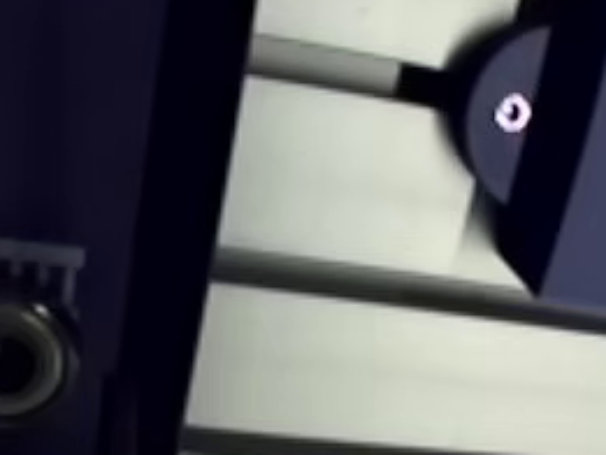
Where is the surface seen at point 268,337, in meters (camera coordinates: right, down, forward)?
(-0.009, 0.027, 0.217)

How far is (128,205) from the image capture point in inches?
7.56

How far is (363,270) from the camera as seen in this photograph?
22.3 cm

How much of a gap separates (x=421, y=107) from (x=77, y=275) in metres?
0.087

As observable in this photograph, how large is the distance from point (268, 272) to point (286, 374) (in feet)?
0.088

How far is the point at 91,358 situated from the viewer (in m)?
0.204

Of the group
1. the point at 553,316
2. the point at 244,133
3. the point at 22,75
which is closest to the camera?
the point at 22,75

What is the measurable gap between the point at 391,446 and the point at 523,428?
0.038 m

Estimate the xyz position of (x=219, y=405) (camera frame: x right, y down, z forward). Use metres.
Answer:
(-0.021, 0.045, 0.222)

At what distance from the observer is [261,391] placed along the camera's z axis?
0.223 meters

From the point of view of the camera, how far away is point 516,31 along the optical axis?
193 mm

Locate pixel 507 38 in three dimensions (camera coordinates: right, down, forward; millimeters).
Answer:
(46, -42, 192)

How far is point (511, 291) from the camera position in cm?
23.2

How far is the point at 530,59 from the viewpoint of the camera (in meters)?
0.193

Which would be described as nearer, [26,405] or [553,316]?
[26,405]

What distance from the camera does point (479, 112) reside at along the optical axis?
195mm

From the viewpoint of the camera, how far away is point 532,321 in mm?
231

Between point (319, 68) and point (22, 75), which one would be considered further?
point (319, 68)

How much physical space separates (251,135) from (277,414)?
0.241 ft

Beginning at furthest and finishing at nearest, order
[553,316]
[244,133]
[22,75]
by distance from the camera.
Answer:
1. [553,316]
2. [244,133]
3. [22,75]

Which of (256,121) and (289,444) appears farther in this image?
(289,444)

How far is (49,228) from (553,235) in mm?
112

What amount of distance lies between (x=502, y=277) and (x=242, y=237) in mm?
67
